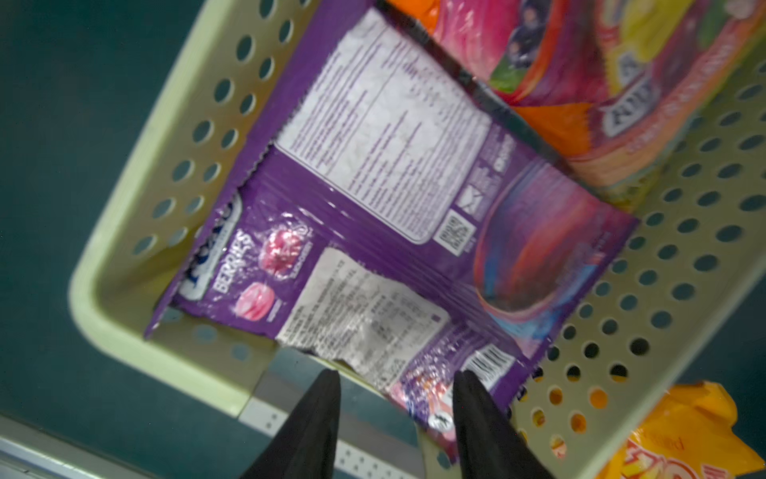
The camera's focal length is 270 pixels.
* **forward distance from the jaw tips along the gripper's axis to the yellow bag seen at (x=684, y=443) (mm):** 33
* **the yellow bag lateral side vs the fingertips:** right
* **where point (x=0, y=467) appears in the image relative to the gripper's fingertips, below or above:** below
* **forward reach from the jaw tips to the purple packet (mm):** 28
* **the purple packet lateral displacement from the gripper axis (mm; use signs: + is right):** 5
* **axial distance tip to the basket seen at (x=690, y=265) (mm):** 48
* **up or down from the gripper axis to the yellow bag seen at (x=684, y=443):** down
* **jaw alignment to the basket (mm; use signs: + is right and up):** (144, 18)
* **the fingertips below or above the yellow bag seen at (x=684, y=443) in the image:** above
